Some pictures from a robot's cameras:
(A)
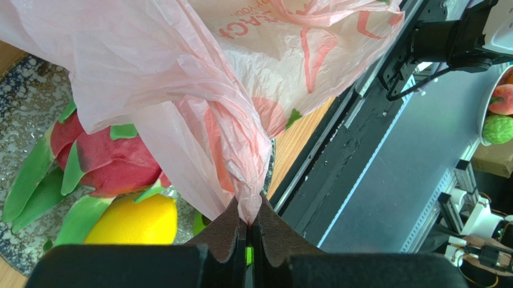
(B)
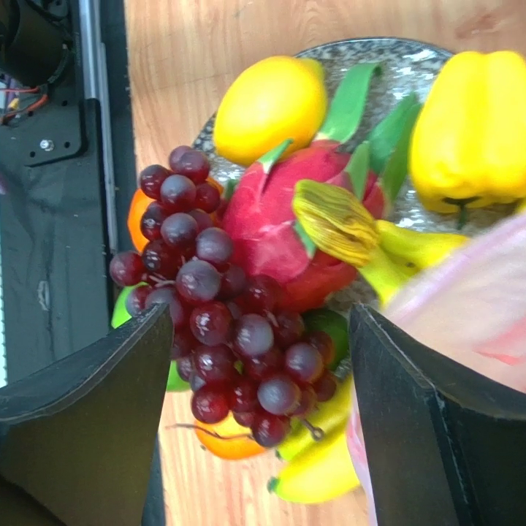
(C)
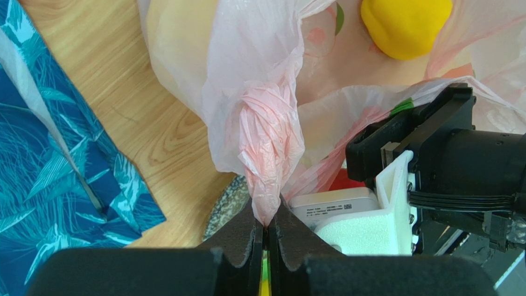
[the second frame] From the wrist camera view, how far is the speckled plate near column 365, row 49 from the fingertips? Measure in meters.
About 0.258 m.
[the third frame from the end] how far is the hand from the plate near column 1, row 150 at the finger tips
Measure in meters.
About 0.190 m.
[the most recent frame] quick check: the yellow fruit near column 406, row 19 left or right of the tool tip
Right.
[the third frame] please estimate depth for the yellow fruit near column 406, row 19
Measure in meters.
About 0.325 m.
